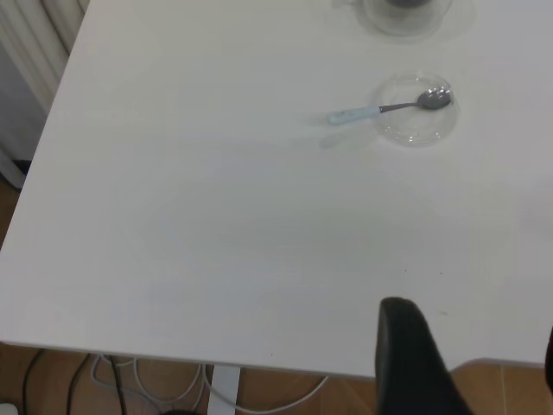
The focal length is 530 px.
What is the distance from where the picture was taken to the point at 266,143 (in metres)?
0.55

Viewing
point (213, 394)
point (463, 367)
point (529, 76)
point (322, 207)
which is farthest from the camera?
point (213, 394)

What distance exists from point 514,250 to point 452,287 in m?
0.07

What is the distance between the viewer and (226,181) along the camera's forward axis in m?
0.53

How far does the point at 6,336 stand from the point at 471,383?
1064 mm

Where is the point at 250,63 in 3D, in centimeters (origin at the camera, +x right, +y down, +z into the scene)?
(-3.6, -16.8, 59.3)

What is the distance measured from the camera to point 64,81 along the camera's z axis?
1.937 feet

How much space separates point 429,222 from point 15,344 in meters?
0.39

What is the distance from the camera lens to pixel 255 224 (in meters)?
0.51

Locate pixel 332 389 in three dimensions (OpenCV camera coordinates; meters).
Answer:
(0.118, 0.417, 1.260)

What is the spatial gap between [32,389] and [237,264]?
42.65 inches

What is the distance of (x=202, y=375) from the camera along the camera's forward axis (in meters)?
1.31

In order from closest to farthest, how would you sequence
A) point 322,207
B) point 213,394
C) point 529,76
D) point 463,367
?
point 463,367 → point 322,207 → point 529,76 → point 213,394

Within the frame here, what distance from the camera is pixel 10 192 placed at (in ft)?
5.01

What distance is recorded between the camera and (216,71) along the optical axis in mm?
590

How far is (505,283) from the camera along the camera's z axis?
47.4 centimetres

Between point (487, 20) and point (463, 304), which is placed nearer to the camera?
point (463, 304)

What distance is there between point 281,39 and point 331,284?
0.30 m

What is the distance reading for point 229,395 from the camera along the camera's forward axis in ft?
4.15

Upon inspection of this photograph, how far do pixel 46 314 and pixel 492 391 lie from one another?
3.510 feet

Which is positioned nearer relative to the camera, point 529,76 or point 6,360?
point 529,76

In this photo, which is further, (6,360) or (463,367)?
(6,360)

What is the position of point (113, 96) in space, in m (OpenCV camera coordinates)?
(-0.183, -0.128, 0.579)
